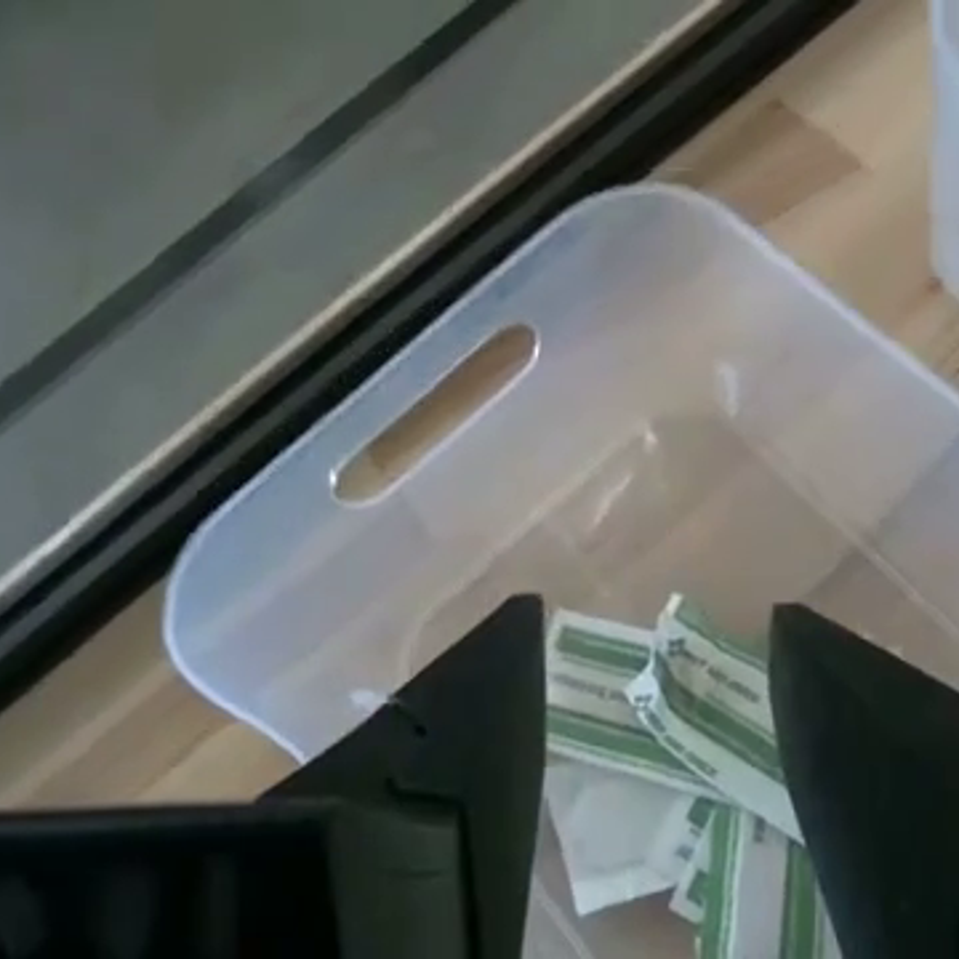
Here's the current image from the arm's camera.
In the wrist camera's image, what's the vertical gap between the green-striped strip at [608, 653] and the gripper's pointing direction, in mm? Down by 58 mm
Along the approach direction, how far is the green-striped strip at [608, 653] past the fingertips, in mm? Around 93 mm
